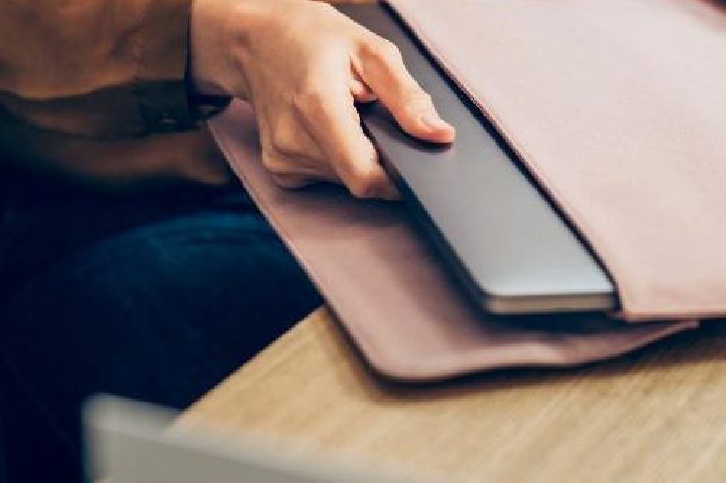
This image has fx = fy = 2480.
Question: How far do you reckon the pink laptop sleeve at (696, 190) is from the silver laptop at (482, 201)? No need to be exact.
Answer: 10 centimeters

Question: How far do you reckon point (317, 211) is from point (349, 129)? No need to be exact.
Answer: 4 centimeters

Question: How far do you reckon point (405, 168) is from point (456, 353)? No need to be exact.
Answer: 11 centimeters

